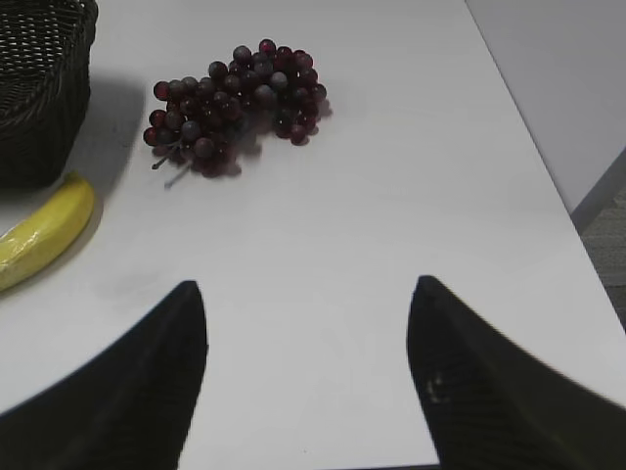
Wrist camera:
What is the Euclidean distance between point 403,264 and point 26,268? Measure in mm.
271

What's the camera depth reading for point 333,257? Measure in mm.
374

Give me the depth of point 403,264. Measure in mm.
372

Find the real distance, not the image one, between point 261,120 and point 78,156. Measure in mm.
167

Could you estimate how much farther point 261,120 is from the camera than point 294,326? Measure in mm.
125

point 26,268 further from lens than point 78,156
True or false?
False

How far does the camera sit from point 546,176? Measure in mm.
437

